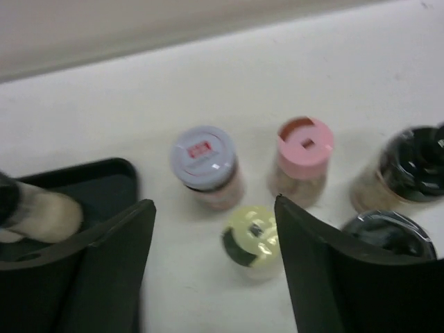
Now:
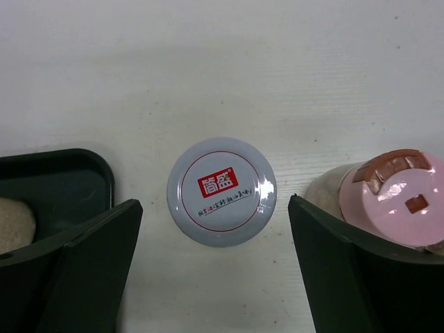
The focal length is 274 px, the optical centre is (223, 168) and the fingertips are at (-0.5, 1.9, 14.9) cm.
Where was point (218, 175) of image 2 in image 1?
[198, 145]
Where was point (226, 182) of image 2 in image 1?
[204, 148]
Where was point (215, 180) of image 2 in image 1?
[197, 147]
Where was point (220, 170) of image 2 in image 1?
[200, 142]
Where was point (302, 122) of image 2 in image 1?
[266, 129]
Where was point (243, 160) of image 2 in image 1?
[214, 136]
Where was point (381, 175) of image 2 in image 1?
[287, 131]
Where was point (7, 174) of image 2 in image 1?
[64, 183]
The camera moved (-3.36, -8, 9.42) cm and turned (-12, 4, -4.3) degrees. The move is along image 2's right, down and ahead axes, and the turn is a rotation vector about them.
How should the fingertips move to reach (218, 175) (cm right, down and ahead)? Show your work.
Match in image 1: (198, 145)
Lens distortion: small
Without the rotation = (198, 145) rotated by (12, -4, 4.3) degrees = (181, 82)
Disparity in y = 82 - 175 = -93 px
Pixels from centre = 82 - 168 = -86 px
Depth = (focal length * move down - pixels from centre * move ahead) / disparity = (274 * (-8) - (-86) * 9.42) / (-93) = (-2192 - (-810.12)) / (-93) = -1381.88 / (-93) = 14.9 cm
Right of the camera = (x - centre x) * depth / focal length = (218 - 223) * 14.9 / 274 = -0.3 cm
Down from the camera = (y - centre y) * depth / focal length = (175 - 168) * 14.9 / 274 = 0.4 cm
Offset = (right, down, depth) - fingertips = (-0.3, 0.4, 14.9) - (-0.5, 1.9, 14.9) = (0.2, -1.5, 0.0) cm
Between the fingers? maybe
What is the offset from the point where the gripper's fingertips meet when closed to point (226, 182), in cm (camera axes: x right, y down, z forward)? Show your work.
Match in image 1: (204, 148)
Lens distortion: small
Without the rotation = (204, 148) rotated by (12, -4, 4.3) degrees = (187, 86)
Disparity in y = 86 - 182 = -96 px
Pixels from centre = 86 - 168 = -82 px
Depth = (focal length * move down - pixels from centre * move ahead) / disparity = (274 * (-8) - (-82) * 9.42) / (-96) = (-2192 - (-772.44)) / (-96) = -1419.56 / (-96) = 14.8 cm
Right of the camera = (x - centre x) * depth / focal length = (226 - 223) * 14.8 / 274 = 0.2 cm
Down from the camera = (y - centre y) * depth / focal length = (182 - 168) * 14.8 / 274 = 0.8 cm
Offset = (right, down, depth) - fingertips = (0.2, 0.8, 14.8) - (-0.5, 1.9, 14.9) = (0.7, -1.1, -0.1) cm
Between the fingers? maybe
